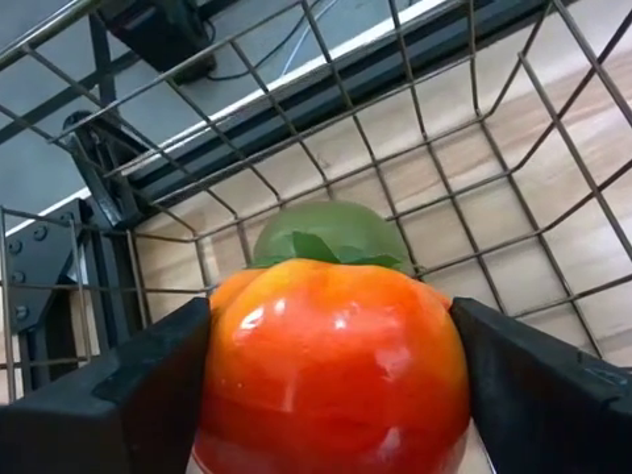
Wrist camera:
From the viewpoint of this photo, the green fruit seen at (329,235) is 16 cm away.
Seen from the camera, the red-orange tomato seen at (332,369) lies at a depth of 8 cm.
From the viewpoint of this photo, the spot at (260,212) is 22 cm away.
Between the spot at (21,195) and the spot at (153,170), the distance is 149 cm.
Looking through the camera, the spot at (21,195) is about 139 cm away.
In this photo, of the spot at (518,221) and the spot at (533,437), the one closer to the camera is the spot at (533,437).
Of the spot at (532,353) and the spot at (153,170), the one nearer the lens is the spot at (532,353).
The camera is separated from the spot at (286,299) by 9 cm.
